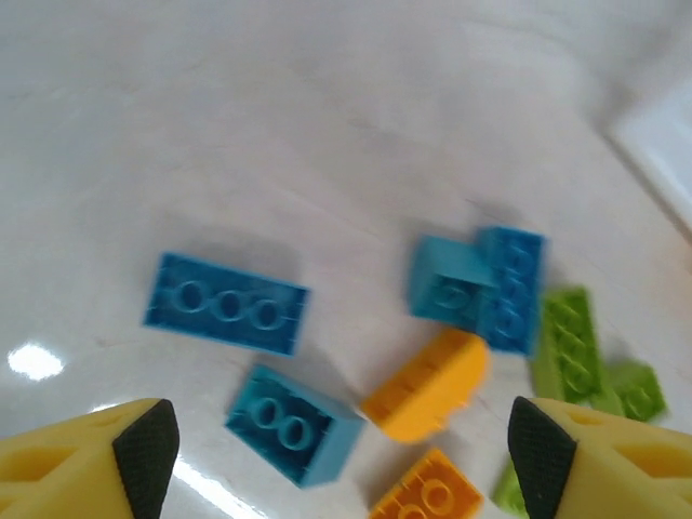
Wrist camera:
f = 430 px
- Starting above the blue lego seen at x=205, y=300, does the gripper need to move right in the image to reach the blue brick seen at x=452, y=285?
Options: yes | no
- yes
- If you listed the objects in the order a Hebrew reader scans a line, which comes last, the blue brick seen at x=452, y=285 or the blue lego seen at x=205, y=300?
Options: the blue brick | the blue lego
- the blue lego
